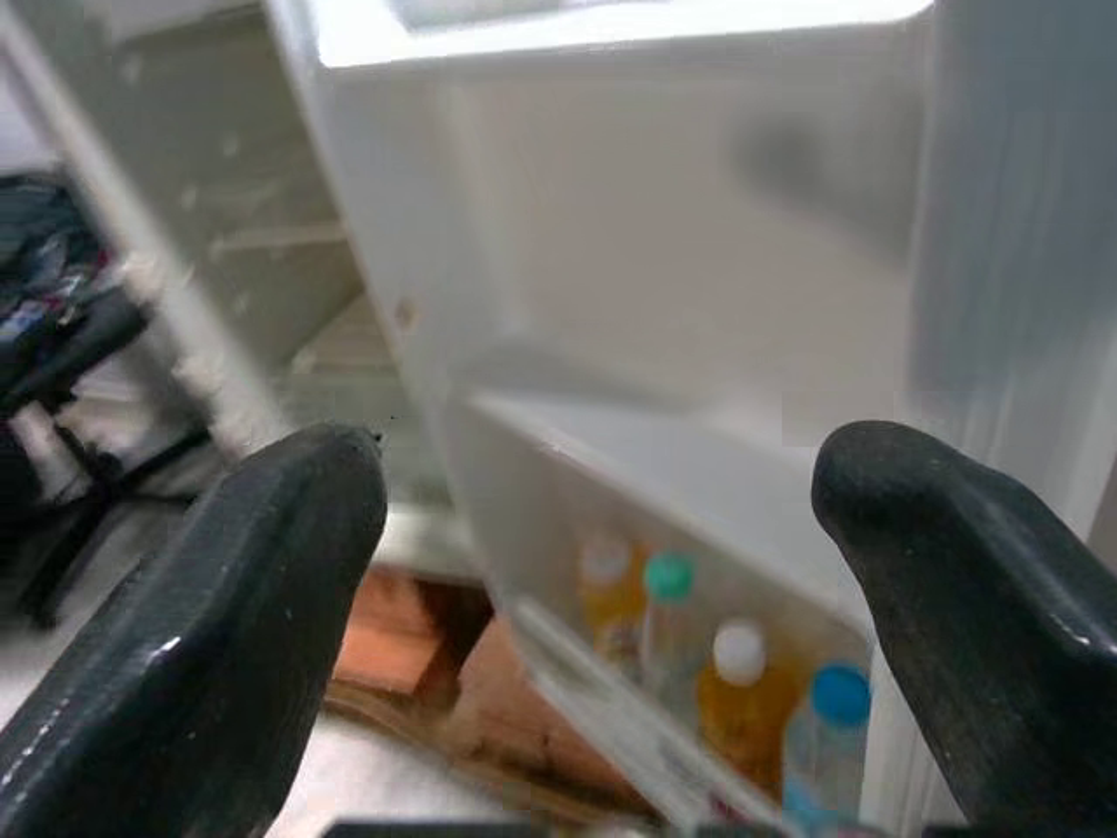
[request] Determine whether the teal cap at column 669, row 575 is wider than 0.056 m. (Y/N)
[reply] N
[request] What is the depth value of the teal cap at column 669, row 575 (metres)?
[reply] The teal cap at column 669, row 575 sits about 0.443 m away.
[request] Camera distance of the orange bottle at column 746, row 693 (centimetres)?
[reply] I'd say 41.6 cm.
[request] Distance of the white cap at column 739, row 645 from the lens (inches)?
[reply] Looks like 16.2 in.
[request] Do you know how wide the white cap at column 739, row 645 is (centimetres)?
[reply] Around 2.9 cm, I'd say.
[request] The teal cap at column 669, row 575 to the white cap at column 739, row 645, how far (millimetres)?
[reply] ~58 mm
